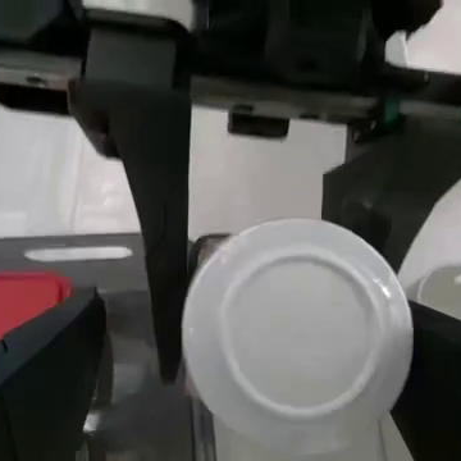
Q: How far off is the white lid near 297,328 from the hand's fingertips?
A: 3.7 cm.
